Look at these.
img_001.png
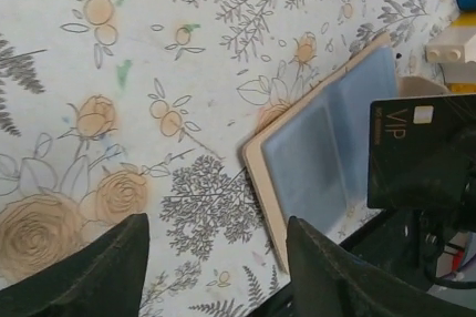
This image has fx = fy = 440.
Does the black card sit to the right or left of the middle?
Right.
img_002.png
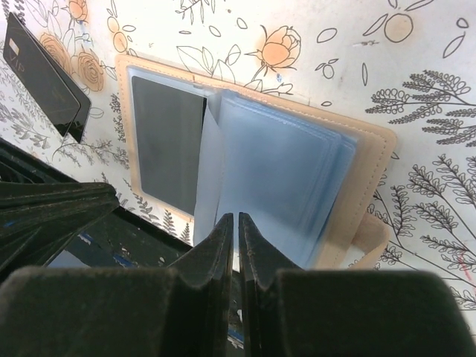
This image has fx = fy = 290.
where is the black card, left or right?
Left.
